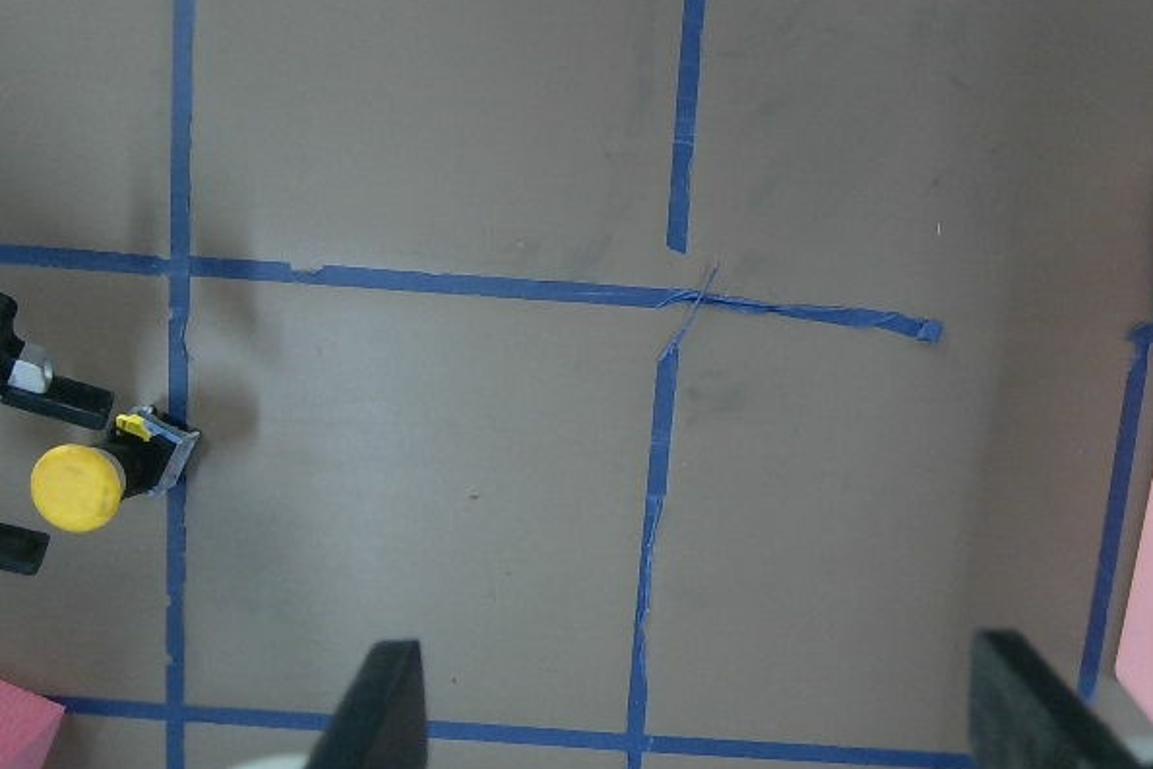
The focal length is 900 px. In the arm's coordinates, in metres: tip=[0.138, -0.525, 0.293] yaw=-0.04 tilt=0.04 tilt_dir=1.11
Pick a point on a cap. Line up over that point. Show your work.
Cap: pixel (74, 479)
Going straight down, the gripper lands at: (644, 406)
Offset right in the image ≈ -0.243 m
Offset up in the image ≈ -0.014 m
Image right, in the arm's axes = (cos(yaw), sin(yaw)) = (cos(-0.04), sin(-0.04)) = (0.999, -0.040)
Image up, in the arm's axes = (-sin(yaw), cos(yaw)) = (0.040, 0.999)
Move = offset right × image right + offset up × image up = -0.243 × (0.999, -0.040) + (-0.014) × (0.040, 0.999) = (-0.243, -0.004) m
Target = tip + move = (0.138, -0.525) + (-0.243, -0.004) = (-0.105, -0.529) m
Distance to move = √((-0.243)² + (-0.004)²) = 0.243 m
Lined up already (within 0.02 m)? 0.243 ≥ 0.02, so no
